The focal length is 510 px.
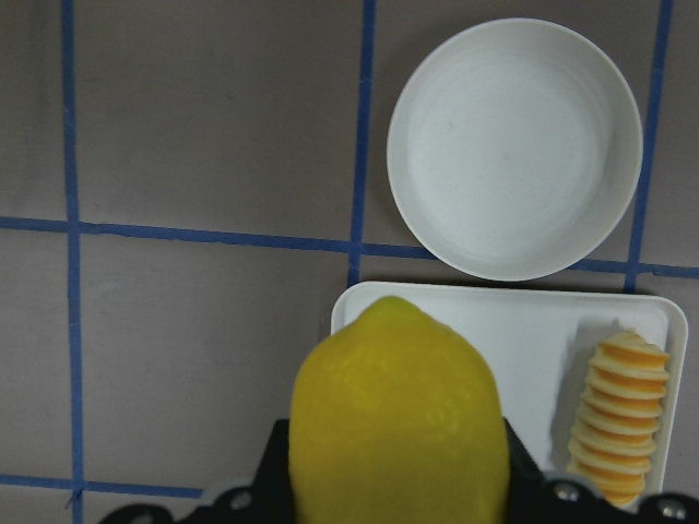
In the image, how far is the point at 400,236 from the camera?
429mm

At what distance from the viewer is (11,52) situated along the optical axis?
40.2 centimetres

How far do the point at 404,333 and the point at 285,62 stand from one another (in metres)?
0.328

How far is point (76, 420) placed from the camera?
1.494 feet

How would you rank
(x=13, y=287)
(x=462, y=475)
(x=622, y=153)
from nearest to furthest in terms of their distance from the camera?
(x=462, y=475) < (x=622, y=153) < (x=13, y=287)

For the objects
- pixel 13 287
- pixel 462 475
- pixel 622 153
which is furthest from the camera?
pixel 13 287

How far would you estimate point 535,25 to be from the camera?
37.8 centimetres

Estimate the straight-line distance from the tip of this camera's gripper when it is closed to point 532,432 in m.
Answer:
0.345

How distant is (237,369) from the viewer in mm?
448

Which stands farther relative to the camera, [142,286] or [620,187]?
[142,286]

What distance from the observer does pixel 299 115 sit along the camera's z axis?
0.412m

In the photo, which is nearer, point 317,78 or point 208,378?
point 317,78

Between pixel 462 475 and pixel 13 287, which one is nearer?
pixel 462 475

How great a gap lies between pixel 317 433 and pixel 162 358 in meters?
0.360

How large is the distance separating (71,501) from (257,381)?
0.697 feet

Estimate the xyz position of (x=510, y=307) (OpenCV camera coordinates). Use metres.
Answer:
(0.136, 0.039, 0.436)

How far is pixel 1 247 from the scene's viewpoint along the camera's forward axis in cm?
42.9

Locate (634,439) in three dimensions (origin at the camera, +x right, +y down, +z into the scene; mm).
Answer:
(226, 142, 404)

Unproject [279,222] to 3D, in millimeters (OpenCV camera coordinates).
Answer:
(-61, -34, 426)

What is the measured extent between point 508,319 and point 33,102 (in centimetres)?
43.3

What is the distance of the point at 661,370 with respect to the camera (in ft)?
1.356

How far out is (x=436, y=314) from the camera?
17.24 inches

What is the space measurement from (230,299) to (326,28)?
23.5cm

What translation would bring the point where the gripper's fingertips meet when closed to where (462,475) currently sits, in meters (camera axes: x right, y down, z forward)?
(0.014, -0.008, -0.041)

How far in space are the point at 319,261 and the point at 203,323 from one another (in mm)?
115

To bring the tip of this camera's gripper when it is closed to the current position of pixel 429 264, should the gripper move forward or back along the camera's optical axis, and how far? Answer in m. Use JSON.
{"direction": "forward", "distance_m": 0.273}

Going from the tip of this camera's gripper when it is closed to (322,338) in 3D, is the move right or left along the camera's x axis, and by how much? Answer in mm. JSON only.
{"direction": "left", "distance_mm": 37}
